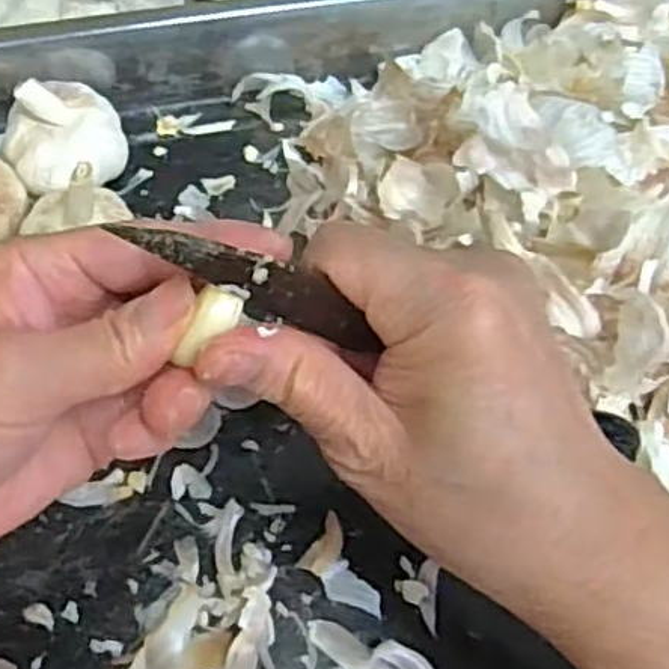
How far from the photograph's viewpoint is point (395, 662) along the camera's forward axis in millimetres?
333

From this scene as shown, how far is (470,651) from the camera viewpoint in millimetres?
343

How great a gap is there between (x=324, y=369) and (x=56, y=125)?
0.707ft

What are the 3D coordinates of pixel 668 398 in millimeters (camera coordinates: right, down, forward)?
(131, 23, 379)

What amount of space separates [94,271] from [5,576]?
0.157 metres

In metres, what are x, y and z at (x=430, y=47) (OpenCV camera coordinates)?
(0.048, -0.151, 0.450)

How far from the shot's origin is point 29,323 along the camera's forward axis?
227 mm

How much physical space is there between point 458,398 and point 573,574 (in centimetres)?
4.9

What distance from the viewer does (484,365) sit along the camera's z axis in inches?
8.65

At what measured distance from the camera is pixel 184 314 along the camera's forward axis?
225 mm

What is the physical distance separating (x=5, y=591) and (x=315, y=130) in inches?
9.97

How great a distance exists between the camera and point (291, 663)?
33.1cm

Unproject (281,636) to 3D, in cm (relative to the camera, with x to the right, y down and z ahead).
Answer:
(-2.2, 10.9, 33.4)

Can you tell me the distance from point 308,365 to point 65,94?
22.6cm

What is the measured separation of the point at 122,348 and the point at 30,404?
0.027 meters

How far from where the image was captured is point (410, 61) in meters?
0.445

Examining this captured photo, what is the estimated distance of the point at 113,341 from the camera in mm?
222

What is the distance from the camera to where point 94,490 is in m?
0.346
